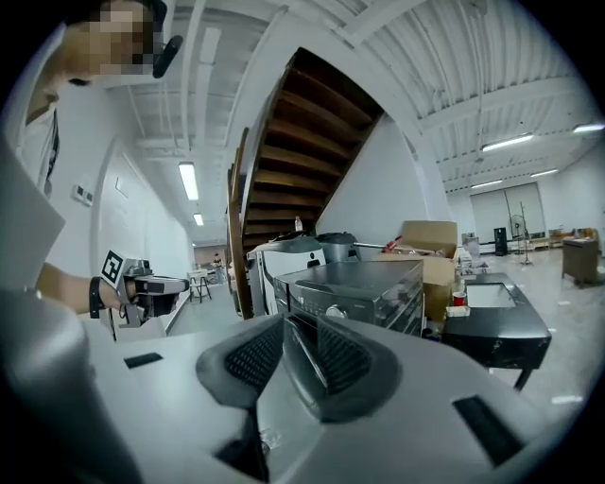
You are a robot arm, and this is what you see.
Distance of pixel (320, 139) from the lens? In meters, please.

I'd say 1.337 m.

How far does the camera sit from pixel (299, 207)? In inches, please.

Roughly 80.1 in.

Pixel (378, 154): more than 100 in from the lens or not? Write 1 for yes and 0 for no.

0

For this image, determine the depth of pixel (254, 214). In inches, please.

Approximately 69.4 in.

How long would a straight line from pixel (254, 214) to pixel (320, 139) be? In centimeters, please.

About 118.3 cm, straight-line.

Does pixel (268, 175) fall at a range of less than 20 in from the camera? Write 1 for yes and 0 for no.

0

